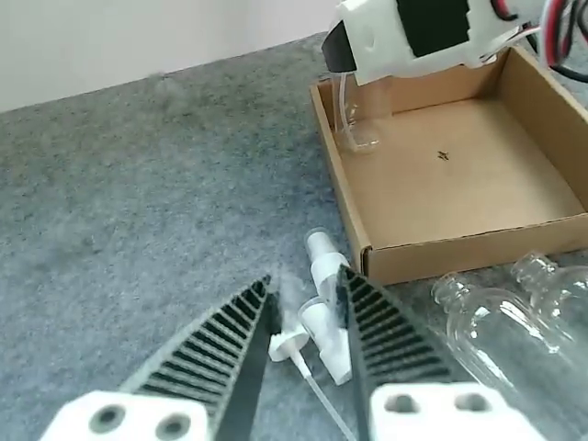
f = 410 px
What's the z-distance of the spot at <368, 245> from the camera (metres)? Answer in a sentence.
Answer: The z-distance from the camera to the spot at <368, 245> is 0.212 m.
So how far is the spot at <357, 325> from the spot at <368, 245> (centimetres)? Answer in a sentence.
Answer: A straight line from the spot at <357, 325> to the spot at <368, 245> would be 10.8 cm long.
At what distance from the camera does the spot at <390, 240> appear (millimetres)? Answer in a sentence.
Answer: From where the picture was taken, the spot at <390, 240> is about 259 mm away.
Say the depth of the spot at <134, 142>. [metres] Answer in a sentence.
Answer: Measured from the camera, the spot at <134, 142> is 0.350 m away.
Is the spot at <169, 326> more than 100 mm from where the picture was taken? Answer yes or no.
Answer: Yes
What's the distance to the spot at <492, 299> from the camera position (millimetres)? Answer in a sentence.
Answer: From the viewpoint of this photo, the spot at <492, 299> is 230 mm away.
